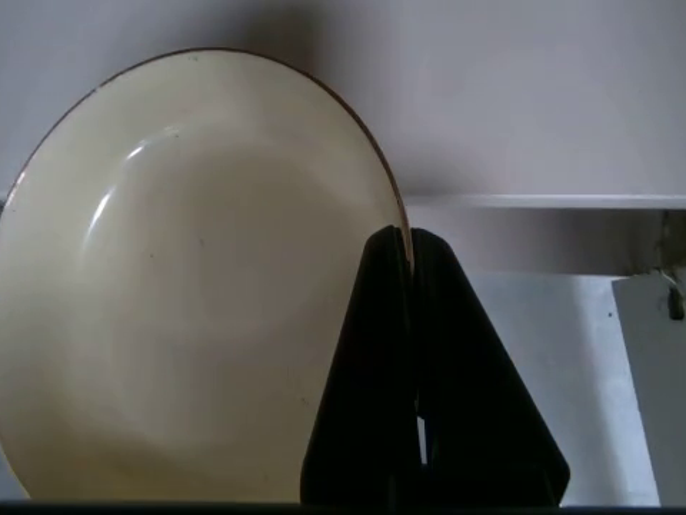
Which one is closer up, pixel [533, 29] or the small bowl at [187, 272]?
the small bowl at [187, 272]
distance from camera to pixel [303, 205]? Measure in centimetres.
15.3 centimetres
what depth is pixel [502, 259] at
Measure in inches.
17.6 inches
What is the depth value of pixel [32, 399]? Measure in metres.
0.150 metres
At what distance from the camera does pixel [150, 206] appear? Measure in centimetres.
16.5 centimetres
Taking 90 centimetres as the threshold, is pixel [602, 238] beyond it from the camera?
no
